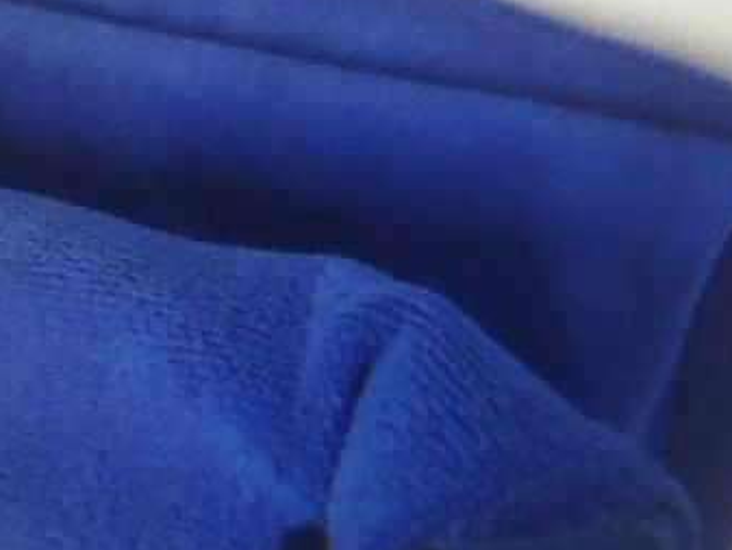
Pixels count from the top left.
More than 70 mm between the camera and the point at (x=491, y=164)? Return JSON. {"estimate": true}
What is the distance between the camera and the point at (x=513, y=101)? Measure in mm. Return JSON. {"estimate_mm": 174}
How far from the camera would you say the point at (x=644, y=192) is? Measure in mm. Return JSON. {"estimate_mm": 168}
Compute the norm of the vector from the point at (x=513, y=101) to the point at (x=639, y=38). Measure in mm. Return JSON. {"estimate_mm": 22}
